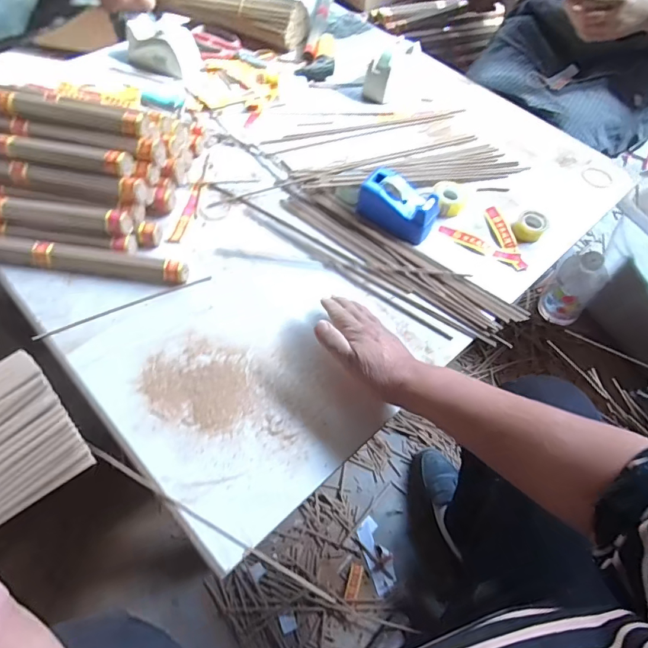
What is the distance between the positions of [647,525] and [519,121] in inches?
26.82

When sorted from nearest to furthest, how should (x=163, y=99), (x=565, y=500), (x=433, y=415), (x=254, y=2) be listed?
(x=565, y=500)
(x=433, y=415)
(x=163, y=99)
(x=254, y=2)

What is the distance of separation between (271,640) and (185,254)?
60.9 centimetres

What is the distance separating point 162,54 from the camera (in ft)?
2.423

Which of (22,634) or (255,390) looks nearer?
(22,634)

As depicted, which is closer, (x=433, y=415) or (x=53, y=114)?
(x=433, y=415)

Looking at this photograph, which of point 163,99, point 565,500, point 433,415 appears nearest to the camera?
point 565,500

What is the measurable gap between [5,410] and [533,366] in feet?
3.151

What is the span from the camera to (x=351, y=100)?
0.744m

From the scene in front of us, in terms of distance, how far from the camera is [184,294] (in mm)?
518

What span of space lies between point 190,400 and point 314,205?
0.306 m

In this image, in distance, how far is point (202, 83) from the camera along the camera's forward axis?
744 mm

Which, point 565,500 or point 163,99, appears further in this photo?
point 163,99

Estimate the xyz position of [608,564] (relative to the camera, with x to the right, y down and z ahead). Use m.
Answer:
(0.174, 0.148, 0.265)

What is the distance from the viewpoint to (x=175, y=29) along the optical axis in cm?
73.6

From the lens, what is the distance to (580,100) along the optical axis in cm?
78.7

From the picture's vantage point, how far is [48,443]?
10.01 inches

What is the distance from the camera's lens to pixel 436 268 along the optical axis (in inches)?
21.75

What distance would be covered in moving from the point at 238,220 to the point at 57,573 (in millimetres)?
632

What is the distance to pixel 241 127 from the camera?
69.5cm

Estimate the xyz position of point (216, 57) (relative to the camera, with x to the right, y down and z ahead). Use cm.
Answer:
(-18.4, -45.3, 77.7)

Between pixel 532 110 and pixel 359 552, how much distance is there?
0.828 m

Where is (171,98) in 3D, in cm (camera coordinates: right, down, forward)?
(-23.9, -35.2, 71.2)
